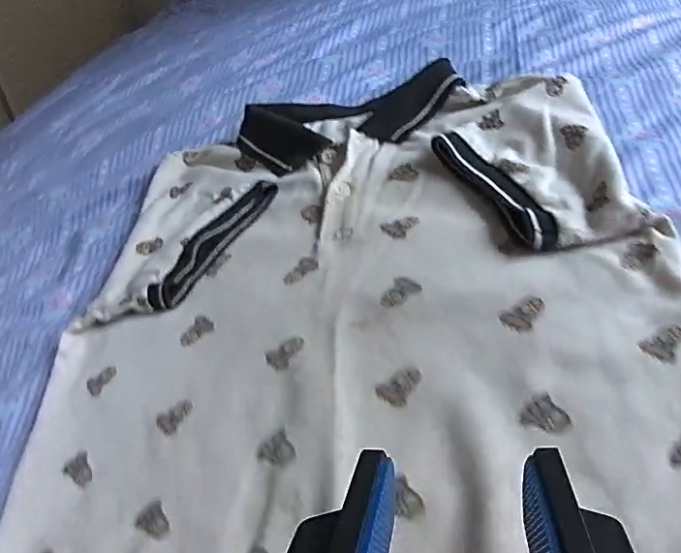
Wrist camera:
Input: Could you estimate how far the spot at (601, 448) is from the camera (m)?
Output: 0.213 metres
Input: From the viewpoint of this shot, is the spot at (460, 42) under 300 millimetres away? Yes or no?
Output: No
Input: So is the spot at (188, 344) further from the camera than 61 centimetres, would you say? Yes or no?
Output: No
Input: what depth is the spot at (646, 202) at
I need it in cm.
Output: 30.4 centimetres
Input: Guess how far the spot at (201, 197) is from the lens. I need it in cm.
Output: 44.7 centimetres
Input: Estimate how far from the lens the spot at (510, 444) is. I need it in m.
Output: 0.229 metres
